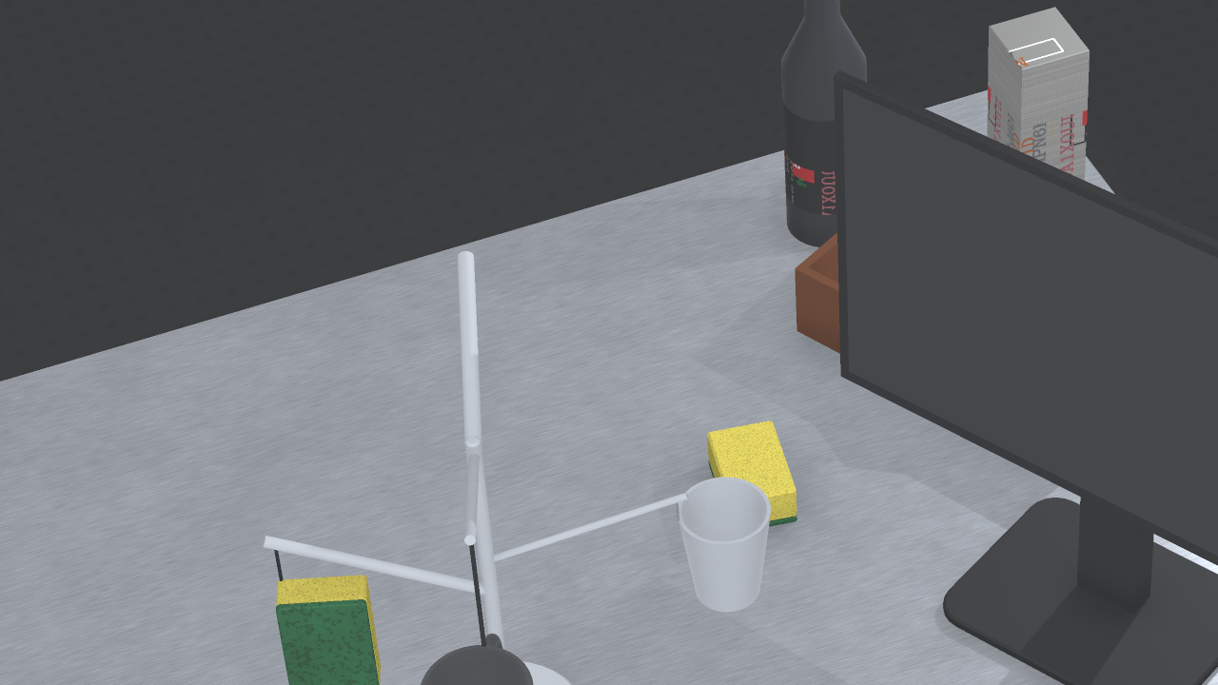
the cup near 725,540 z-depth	2.8 m
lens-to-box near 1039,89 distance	3.2 m
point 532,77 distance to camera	4.8 m
